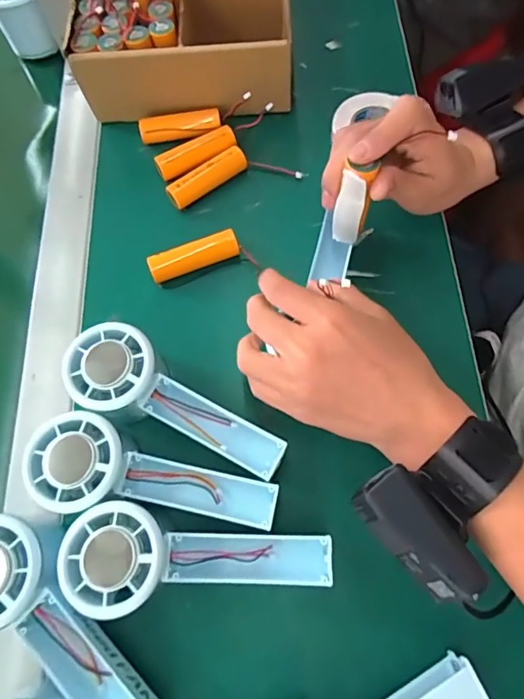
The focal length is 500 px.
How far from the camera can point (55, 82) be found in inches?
20.12

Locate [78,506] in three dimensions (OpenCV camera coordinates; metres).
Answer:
(-0.105, 0.089, 0.293)

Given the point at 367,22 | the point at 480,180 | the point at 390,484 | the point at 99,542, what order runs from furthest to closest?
the point at 367,22, the point at 480,180, the point at 99,542, the point at 390,484

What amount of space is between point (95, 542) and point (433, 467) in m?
0.187

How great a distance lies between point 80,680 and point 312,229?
337mm

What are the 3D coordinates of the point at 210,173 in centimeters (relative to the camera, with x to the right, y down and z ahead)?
(-4.3, -14.8, 40.5)

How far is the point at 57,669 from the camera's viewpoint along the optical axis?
0.965 ft

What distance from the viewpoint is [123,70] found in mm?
394

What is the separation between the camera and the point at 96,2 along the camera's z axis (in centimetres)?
39.8

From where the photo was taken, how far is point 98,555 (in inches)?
11.00

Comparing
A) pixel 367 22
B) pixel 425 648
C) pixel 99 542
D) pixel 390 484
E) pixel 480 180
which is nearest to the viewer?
pixel 390 484

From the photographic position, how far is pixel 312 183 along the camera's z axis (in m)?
0.418

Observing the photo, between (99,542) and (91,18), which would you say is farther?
(91,18)

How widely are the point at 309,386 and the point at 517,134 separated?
248mm

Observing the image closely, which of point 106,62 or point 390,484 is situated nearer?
point 390,484

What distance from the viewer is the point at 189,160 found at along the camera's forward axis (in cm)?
41.4

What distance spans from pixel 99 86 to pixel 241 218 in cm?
16.6

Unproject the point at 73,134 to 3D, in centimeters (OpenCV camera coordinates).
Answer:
(-17.4, -19.9, 44.6)

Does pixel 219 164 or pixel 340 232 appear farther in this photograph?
pixel 219 164

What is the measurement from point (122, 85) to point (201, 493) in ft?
1.105

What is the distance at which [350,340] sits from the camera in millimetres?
280

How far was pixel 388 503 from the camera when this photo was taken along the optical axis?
0.254 metres

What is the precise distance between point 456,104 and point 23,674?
0.464 meters
